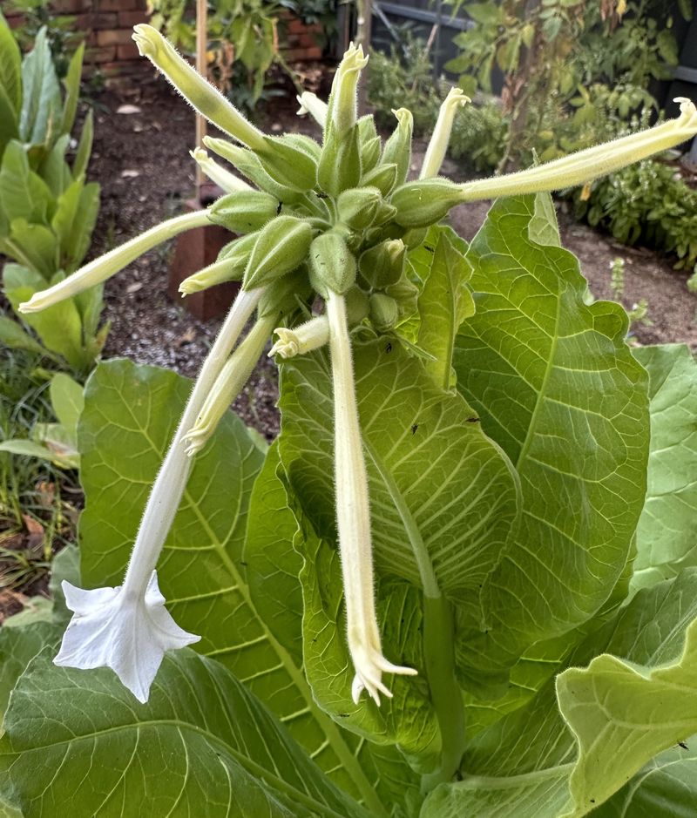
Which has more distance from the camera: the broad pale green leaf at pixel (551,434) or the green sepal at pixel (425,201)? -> broad pale green leaf
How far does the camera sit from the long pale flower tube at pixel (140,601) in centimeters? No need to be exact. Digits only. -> 29
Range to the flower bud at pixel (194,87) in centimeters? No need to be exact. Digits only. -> 27
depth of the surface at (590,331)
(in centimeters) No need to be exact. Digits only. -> 31
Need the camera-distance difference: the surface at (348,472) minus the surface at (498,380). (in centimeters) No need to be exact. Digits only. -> -8
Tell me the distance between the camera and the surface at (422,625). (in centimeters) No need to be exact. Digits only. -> 34
